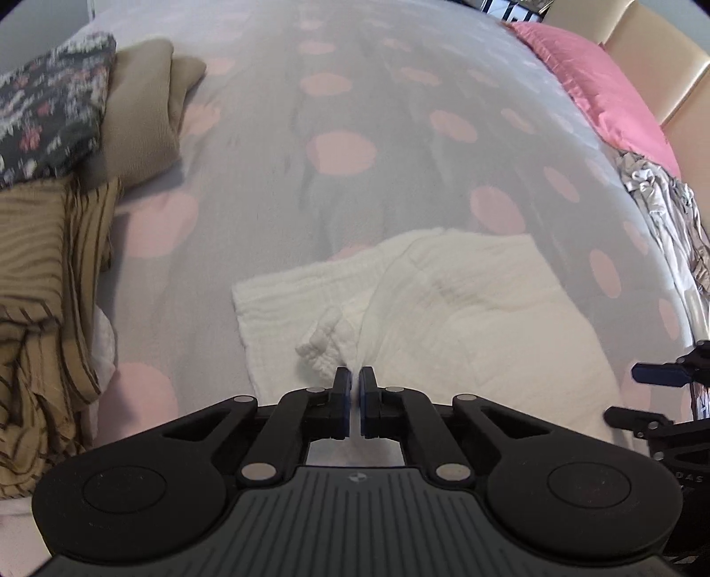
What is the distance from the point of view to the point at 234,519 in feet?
0.15

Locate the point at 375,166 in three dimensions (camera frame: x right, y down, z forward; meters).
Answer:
(0.018, -0.132, 0.312)

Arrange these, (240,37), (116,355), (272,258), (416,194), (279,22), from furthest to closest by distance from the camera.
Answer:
(279,22)
(240,37)
(416,194)
(272,258)
(116,355)

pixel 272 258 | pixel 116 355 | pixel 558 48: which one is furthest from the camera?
pixel 558 48

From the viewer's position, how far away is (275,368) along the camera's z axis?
0.20m

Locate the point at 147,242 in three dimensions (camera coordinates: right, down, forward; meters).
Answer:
(-0.165, -0.047, 0.225)

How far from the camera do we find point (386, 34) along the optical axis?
21.15 inches

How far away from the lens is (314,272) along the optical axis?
0.24m

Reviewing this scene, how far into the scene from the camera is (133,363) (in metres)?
0.19

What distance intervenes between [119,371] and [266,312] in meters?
0.11

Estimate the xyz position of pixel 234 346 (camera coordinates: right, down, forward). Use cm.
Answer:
(-8.0, 3.0, 20.9)

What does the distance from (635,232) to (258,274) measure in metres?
0.61

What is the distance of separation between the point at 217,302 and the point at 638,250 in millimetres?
608

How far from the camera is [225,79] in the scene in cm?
34.7

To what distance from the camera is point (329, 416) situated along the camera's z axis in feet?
0.32

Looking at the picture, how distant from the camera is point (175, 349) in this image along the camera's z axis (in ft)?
0.65

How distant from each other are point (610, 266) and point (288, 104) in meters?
0.46

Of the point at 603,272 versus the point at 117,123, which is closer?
the point at 117,123

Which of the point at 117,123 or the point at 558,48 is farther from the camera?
the point at 558,48

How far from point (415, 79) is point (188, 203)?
1.350 ft

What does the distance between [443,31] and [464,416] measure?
3.131 ft

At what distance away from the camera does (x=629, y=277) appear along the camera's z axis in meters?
0.36

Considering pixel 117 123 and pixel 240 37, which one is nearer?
pixel 117 123
